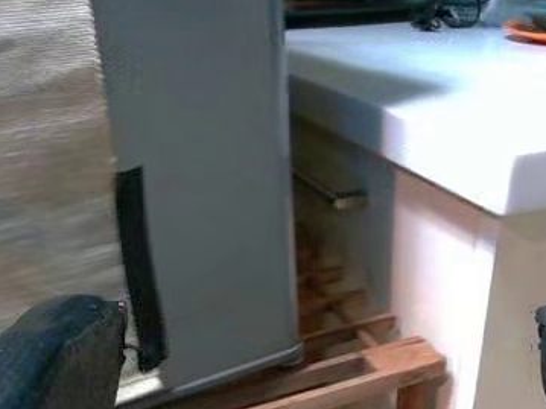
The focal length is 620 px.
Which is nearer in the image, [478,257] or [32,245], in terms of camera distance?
[32,245]

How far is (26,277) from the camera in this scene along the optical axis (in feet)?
1.047

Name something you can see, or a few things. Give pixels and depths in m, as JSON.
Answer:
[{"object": "drawer handle", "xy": [330, 190], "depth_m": 0.558}]

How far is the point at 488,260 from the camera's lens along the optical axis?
384mm

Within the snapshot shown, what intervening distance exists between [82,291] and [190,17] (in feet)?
0.505

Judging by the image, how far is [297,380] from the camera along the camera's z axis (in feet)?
1.379

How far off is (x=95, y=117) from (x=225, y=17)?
3.29 inches

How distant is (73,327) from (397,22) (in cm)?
99.5

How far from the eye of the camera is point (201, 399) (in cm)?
39.7

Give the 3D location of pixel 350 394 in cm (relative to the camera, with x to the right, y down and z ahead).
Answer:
(5.3, 13.2, 41.5)

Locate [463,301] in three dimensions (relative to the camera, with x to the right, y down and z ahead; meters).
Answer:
(0.128, 0.066, 0.407)

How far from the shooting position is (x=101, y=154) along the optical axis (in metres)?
0.313

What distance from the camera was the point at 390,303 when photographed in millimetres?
497

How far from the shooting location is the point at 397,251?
47.4 centimetres

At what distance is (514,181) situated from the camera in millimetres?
341

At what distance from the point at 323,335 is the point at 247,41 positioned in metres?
0.228

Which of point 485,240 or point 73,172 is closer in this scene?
point 73,172
